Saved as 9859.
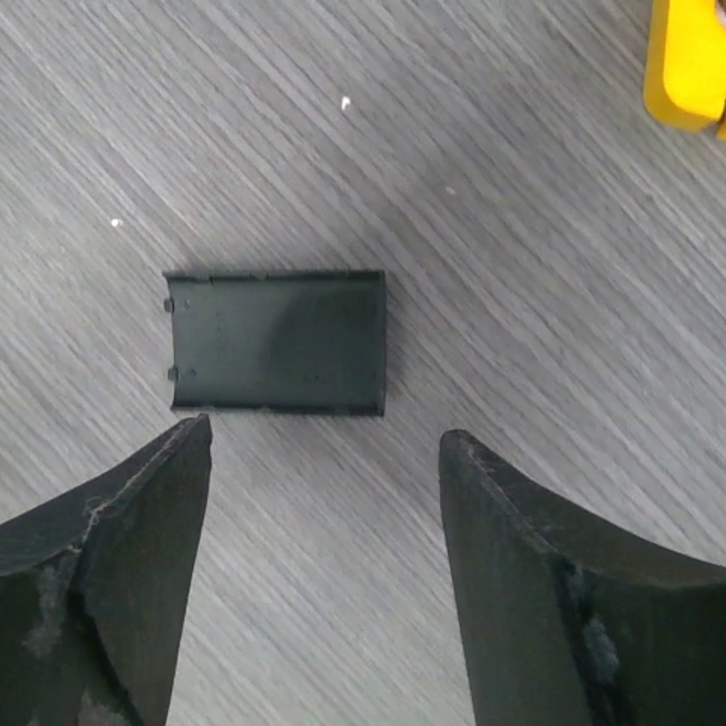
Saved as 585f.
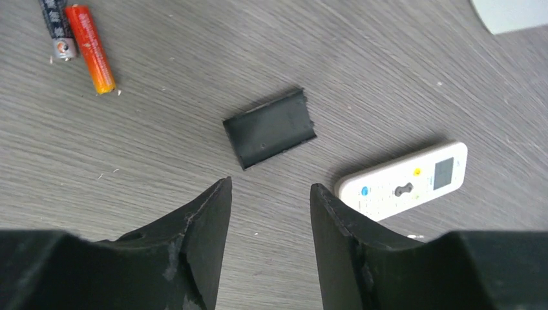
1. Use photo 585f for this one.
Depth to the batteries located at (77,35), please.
around 14.1 cm
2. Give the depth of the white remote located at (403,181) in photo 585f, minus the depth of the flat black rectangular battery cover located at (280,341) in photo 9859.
5.7 cm
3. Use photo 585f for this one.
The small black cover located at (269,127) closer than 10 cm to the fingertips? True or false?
true
